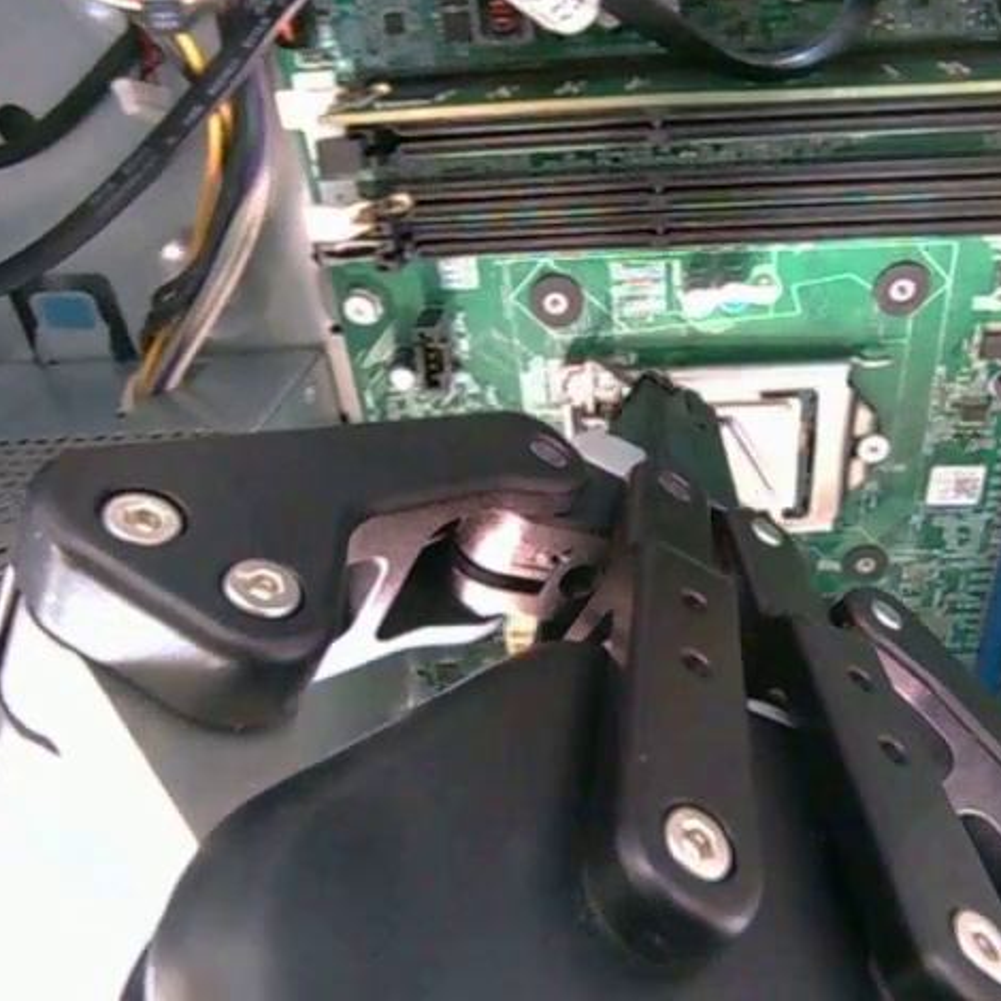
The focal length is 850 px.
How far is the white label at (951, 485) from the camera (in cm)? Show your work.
Real size ≈ 1.4 cm
Opposite edges: (927, 485), (985, 485)
Size in the image = 985 - 927 = 58 px
Distance = focal length × real size / size in the image = 850 × 1.4 / 58 = 20.5 cm
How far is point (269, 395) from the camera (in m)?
0.19
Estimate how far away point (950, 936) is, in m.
0.07
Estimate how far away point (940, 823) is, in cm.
7.8
